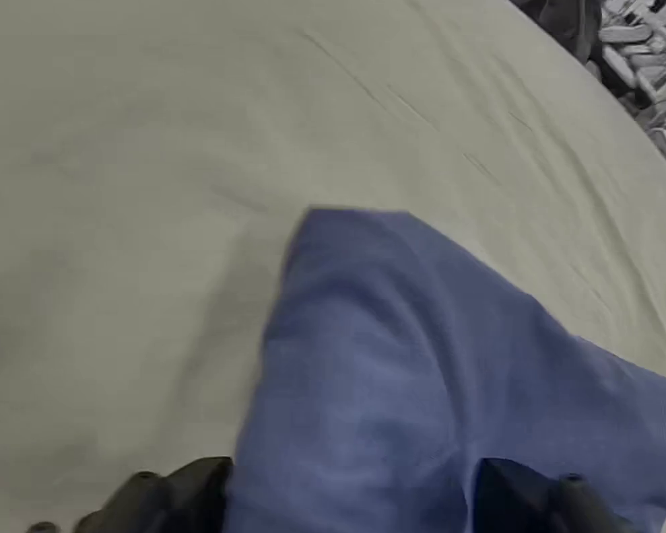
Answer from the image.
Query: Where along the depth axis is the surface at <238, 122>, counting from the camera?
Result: 197 mm.
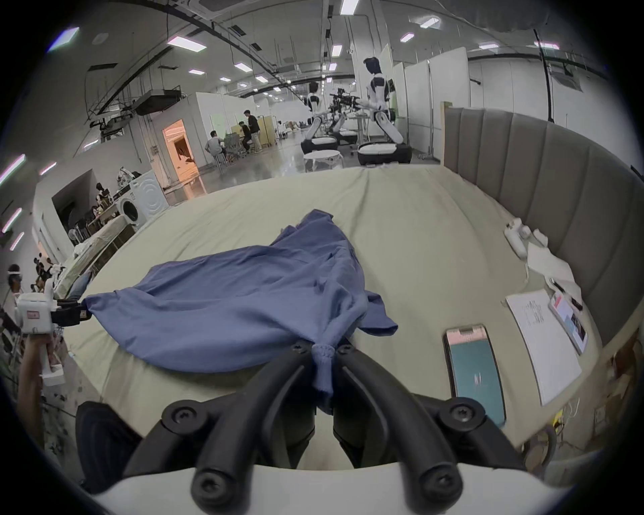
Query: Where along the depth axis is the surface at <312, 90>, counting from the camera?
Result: 2754 mm.
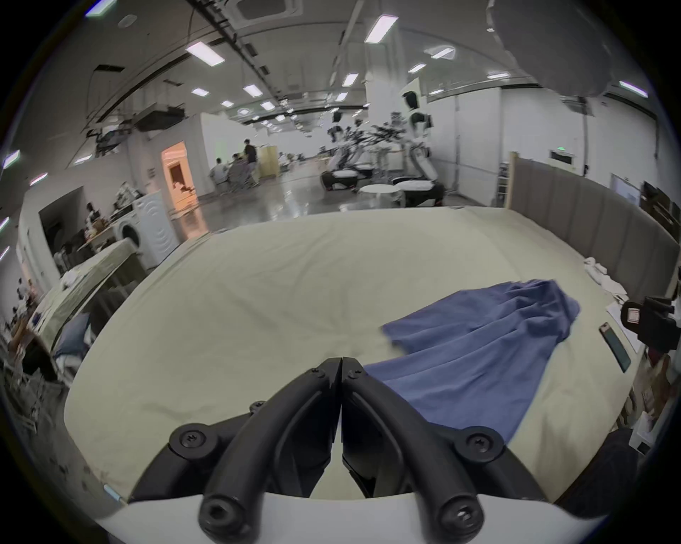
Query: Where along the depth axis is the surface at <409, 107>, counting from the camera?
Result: 1883 mm.
